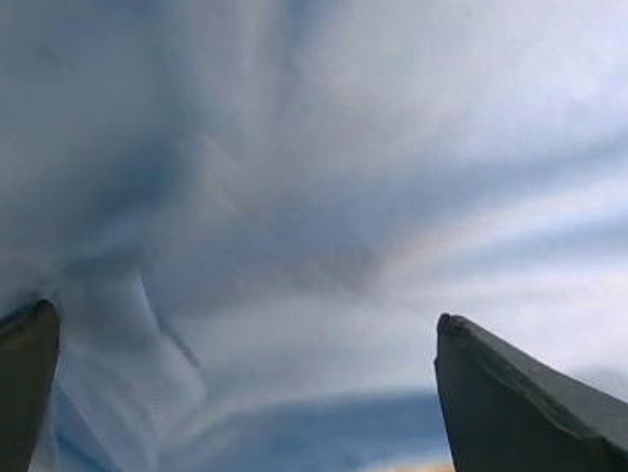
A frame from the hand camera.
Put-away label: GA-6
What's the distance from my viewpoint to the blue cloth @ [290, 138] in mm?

167 millimetres.

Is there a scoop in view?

No, there isn't.

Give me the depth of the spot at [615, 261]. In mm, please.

275 millimetres.

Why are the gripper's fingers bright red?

The gripper's fingers are not red; they are dark grey or black.

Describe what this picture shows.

A close, blurry view of pale blue and white folded fabric, with two dark gripper fingers at the lower edges.

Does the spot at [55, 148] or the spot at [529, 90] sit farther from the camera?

The spot at [529, 90].

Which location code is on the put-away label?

GA-6

